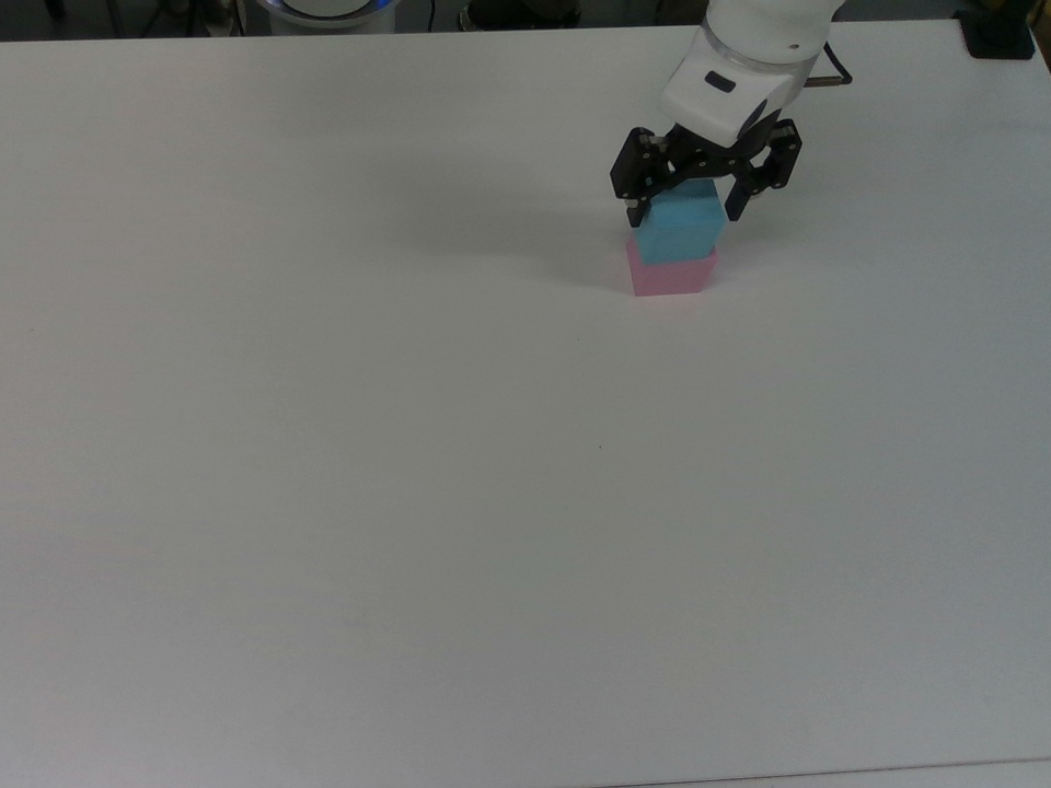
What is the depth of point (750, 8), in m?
0.670
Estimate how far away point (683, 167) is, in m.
0.819
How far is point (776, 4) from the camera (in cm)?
65.5
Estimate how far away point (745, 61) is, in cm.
69.8
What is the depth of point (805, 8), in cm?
65.3
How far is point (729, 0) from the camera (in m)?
0.682
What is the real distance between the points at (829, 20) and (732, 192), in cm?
22.1
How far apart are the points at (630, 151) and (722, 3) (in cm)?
15.5
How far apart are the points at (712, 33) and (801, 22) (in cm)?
6.5
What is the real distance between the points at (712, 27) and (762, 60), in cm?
4.5
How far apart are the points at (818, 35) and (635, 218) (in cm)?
23.3
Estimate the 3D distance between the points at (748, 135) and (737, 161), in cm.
5.3
